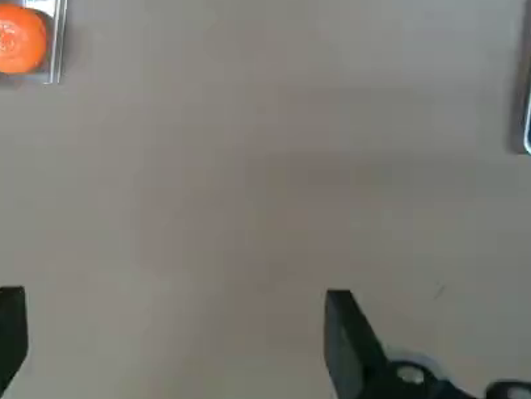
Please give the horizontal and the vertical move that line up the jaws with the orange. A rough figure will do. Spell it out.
left by twenty centimetres, then up by ten centimetres

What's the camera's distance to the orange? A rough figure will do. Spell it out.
fifty-two centimetres

